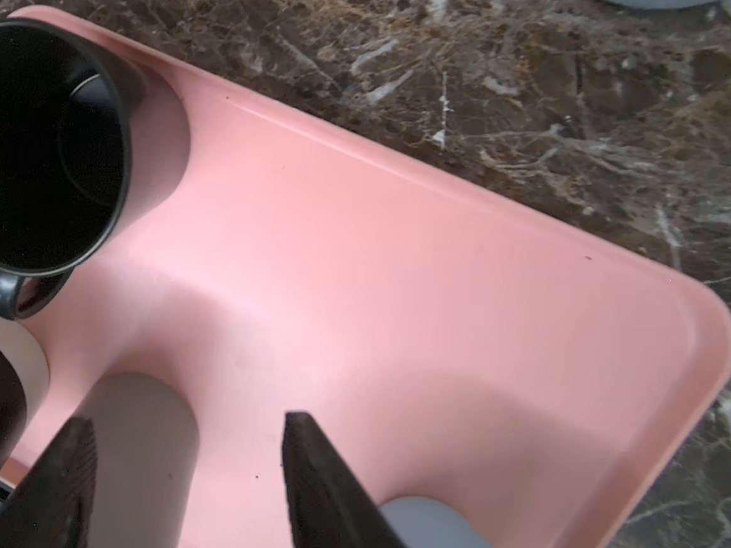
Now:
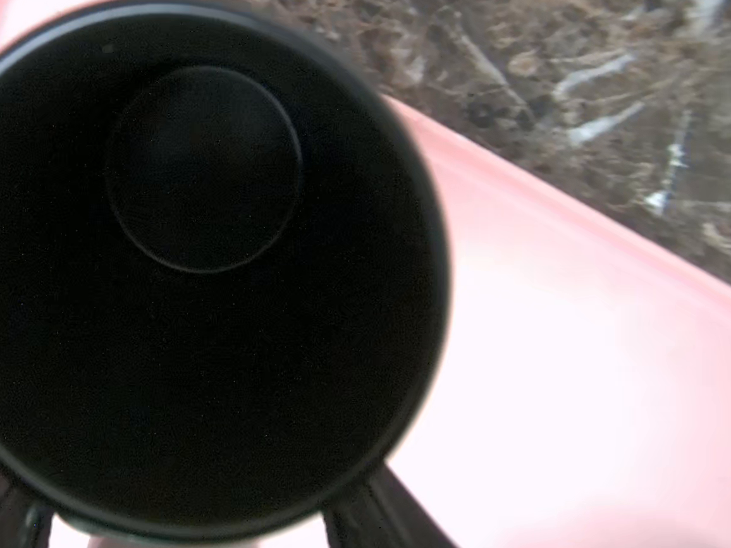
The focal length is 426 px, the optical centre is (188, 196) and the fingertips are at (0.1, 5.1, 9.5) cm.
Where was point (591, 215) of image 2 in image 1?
[390, 150]
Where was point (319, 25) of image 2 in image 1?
[193, 44]
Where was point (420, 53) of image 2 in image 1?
[258, 54]
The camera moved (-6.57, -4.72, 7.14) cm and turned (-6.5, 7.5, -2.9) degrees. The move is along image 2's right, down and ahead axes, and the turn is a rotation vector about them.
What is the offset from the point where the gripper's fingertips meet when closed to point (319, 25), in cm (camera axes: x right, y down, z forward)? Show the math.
In image 1: (193, 44)
Lens distortion: small
Without the rotation = (193, 44) rotated by (6.5, -7.5, 2.9) degrees = (145, -15)
Shift in x = 145 - 319 = -174 px
Pixels from centre = 145 - 188 = -43 px
Depth = (focal length × move right - pixels from centre × move ahead) / shift = (426 × (-6.57) - (-43) × 7.14) / (-174) = (-2798.82 - (-307.02)) / (-174) = -2491.8 / (-174) = 14.3 cm
Right of the camera ≈ 4.4 cm
Down from the camera ≈ -5.4 cm
From the fingertips = (right, down, depth) - fingertips = (4.4, -5.4, 14.3) - (0.1, 5.1, 9.5) = (4.3, -10.5, 4.8) cm
Would the fingertips close on that exact spot? no
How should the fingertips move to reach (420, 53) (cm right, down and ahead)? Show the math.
In image 1: (258, 54)
Lens distortion: small
Without the rotation = (258, 54) rotated by (6.5, -7.5, 2.9) degrees = (212, 3)
Shift in x = 212 - 420 = -208 px
Pixels from centre = 212 - 188 = 24 px
Depth = (focal length × move right - pixels from centre × move ahead) / shift = (426 × (-6.57) - 24 × 7.14) / (-208) = (-2798.82 - 171.36) / (-208) = -2970.18 / (-208) = 14.3 cm
Right of the camera ≈ 7.8 cm
Down from the camera ≈ -4.5 cm
From the fingertips = (right, down, depth) - fingertips = (7.8, -4.5, 14.3) - (0.1, 5.1, 9.5) = (7.7, -9.6, 4.8) cm
Would the fingertips close on that exact spot? no
